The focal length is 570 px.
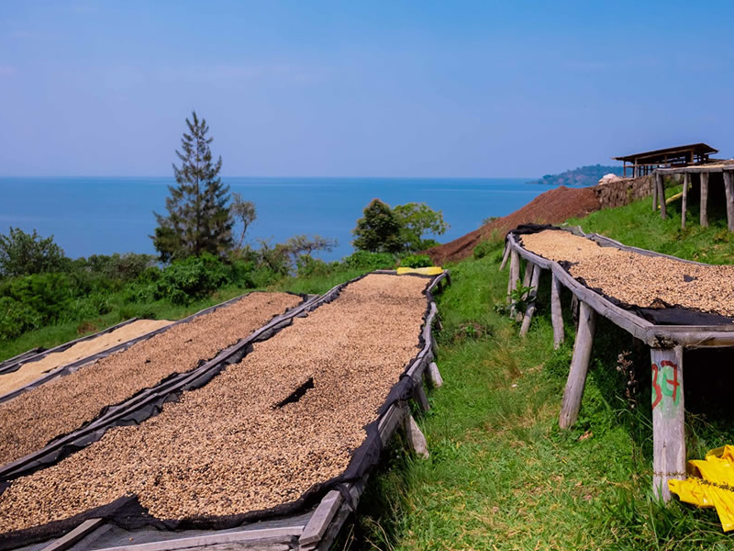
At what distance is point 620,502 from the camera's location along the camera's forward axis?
11.3ft

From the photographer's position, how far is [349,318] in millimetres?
8785

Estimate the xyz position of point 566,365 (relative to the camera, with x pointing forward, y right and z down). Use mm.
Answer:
(6341, 2273, 1028)

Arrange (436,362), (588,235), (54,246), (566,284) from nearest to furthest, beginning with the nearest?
1. (566,284)
2. (436,362)
3. (588,235)
4. (54,246)

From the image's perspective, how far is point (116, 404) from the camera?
19.6ft

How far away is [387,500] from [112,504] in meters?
1.84

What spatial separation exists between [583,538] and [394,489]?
147 centimetres

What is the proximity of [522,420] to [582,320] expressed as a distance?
1.14 m

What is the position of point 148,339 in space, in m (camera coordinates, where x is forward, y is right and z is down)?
(9.19, -3.43, 1.00)

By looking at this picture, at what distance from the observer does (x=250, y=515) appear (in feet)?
11.1

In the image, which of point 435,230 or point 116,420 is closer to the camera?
point 116,420

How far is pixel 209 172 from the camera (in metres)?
39.8

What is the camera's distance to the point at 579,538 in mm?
3363

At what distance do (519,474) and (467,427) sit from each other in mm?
1173

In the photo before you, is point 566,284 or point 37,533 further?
point 566,284

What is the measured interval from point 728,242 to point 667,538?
7.53m

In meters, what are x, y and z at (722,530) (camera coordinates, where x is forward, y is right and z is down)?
(2.93, 1.90, 1.36)

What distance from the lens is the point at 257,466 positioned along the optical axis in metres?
4.08

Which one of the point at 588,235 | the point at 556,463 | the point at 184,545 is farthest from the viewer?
the point at 588,235

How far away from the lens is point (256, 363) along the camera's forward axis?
668cm

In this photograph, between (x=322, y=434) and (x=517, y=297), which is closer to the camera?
(x=322, y=434)

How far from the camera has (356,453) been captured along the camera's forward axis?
403 cm

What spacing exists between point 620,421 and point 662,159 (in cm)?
2035
